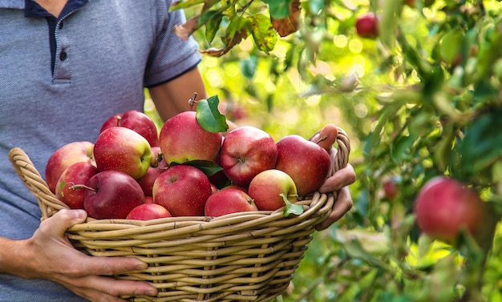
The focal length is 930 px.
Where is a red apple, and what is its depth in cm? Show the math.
Position in the image: (448, 209)
Edges: (414, 202), (483, 216)
Size in pixels = √((483 − 414)² + (216 − 202)²) = 70 px
True size ≈ 7.2 cm
Distance = focal length × true size / size in pixels = 930 × 7.2 / 70 = 95.7 cm
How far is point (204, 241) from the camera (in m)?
1.298
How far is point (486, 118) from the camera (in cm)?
91.3
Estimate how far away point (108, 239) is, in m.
1.349
